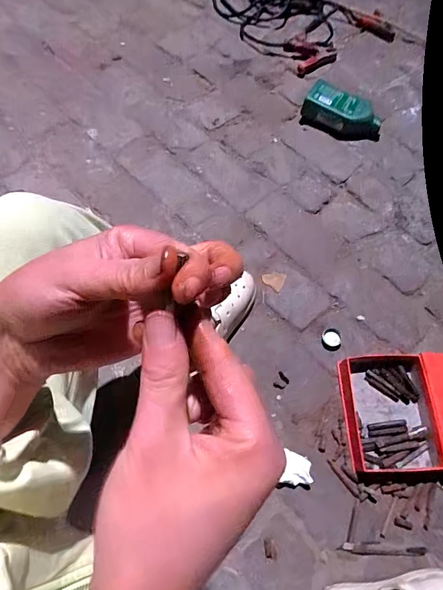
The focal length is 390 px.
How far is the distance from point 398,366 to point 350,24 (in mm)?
1128

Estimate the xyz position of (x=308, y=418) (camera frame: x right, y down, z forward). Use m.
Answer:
(0.171, 0.241, 0.756)

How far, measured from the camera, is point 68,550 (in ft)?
0.974

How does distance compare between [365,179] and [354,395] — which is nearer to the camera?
[354,395]

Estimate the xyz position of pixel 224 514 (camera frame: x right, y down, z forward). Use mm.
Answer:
(1, 84, 148)

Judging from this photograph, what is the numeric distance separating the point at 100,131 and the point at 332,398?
889 mm

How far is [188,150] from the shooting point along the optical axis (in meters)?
1.031

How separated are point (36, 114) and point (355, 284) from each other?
0.947 m

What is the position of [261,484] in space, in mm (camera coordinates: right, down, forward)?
(16, 75, 153)

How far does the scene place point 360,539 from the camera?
65.9 cm

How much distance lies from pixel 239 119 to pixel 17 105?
61.4cm

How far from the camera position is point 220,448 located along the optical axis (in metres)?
0.159

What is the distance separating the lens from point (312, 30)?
4.088ft

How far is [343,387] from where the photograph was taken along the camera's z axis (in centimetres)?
77.7

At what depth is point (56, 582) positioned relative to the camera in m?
0.287

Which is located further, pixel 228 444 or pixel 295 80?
pixel 295 80

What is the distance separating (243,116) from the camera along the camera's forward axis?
3.641ft

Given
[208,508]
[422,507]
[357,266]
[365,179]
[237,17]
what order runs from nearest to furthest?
[208,508] → [422,507] → [357,266] → [365,179] → [237,17]

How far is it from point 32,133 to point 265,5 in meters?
0.923

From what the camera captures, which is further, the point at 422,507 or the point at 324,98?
the point at 324,98

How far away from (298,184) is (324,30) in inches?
24.86

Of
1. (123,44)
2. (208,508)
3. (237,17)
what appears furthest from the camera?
(237,17)

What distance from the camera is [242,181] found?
1.002 meters
